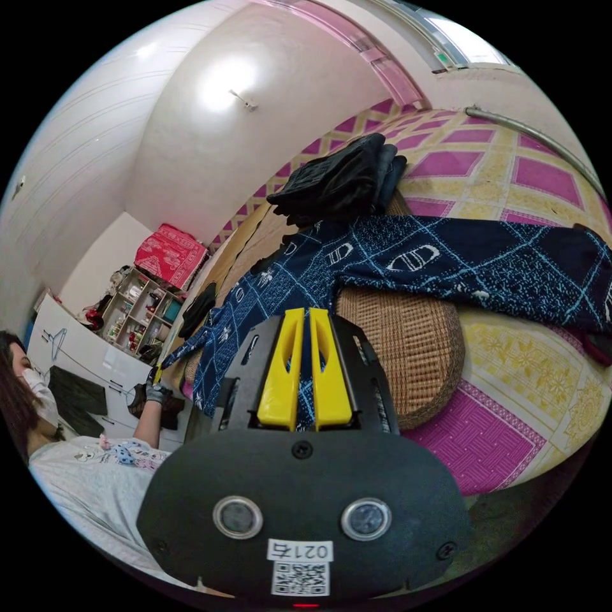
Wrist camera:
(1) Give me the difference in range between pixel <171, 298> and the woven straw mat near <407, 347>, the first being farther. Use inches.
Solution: 94.4
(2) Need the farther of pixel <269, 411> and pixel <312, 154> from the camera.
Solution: pixel <312, 154>
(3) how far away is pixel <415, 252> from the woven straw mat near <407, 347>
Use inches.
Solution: 6.5
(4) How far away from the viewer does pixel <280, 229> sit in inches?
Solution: 30.2
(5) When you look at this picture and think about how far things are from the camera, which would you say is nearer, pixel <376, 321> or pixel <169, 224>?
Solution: pixel <376, 321>
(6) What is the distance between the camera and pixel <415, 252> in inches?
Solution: 10.4
